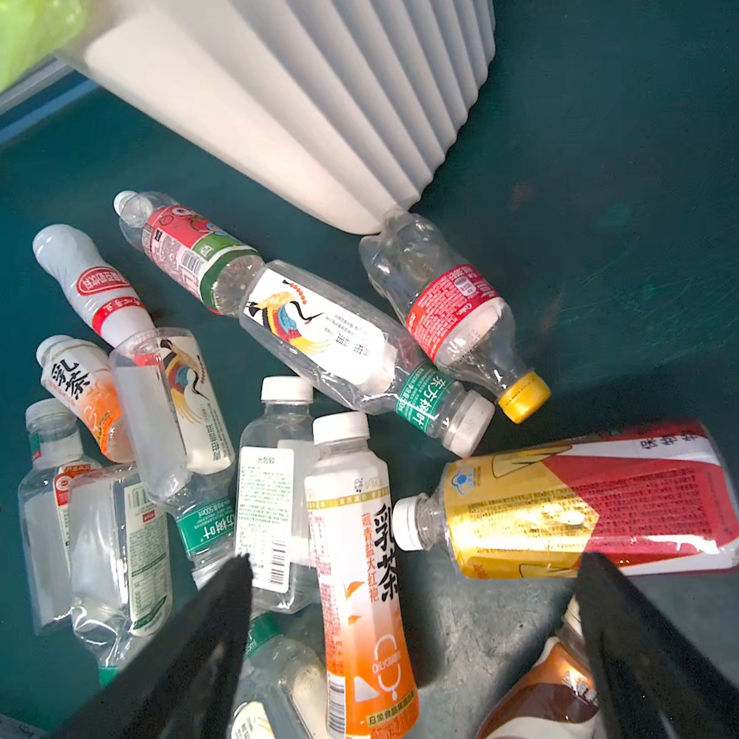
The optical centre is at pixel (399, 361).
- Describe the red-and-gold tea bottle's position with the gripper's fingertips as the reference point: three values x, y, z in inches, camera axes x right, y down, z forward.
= (3.4, 1.1, 4.4)
